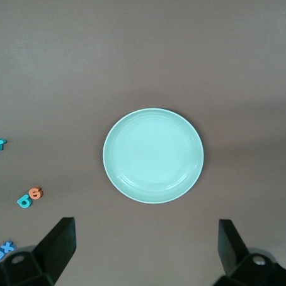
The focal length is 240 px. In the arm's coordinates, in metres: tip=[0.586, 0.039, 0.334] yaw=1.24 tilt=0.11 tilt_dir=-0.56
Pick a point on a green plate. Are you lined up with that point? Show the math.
Green plate: at (153, 155)
Spot straight below the gripper: (162, 129)
Error right in the image ≈ -0.019 m
Error up in the image ≈ -0.054 m
Image right, in the arm's axes = (cos(yaw), sin(yaw)) = (cos(1.24), sin(1.24)) = (0.325, 0.946)
Image up, in the arm's axes = (-sin(yaw), cos(yaw)) = (-0.946, 0.325)
Move = error right * image right + error up * image up = -0.019 * (0.325, 0.946) + (-0.054) * (-0.946, 0.325) = (0.045, -0.036) m
New position = tip + move = (0.586, 0.039) + (0.045, -0.036) = (0.631, 0.003) m
Length of the move = sqrt(0.045^2 + (-0.036)^2) = 0.058 m
Lined up (within 0.02 m)? 0.058 >= 0.02, so no
